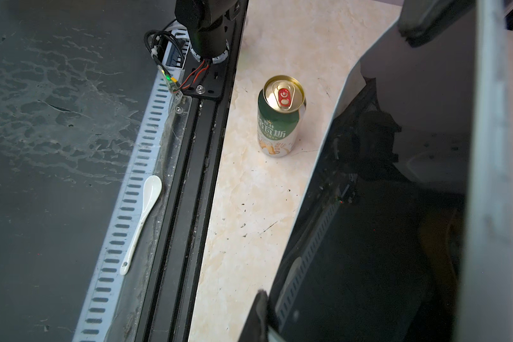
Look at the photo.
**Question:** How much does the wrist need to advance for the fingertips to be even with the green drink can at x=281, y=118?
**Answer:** 217 mm from the fingertips.

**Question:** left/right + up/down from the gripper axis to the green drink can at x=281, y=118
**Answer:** Shift 8 mm left and 35 mm up.

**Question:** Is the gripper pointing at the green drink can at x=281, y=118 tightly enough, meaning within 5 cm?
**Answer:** Yes

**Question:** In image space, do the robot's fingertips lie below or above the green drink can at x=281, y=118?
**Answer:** In the photo, the robot's fingertips are below the green drink can at x=281, y=118.

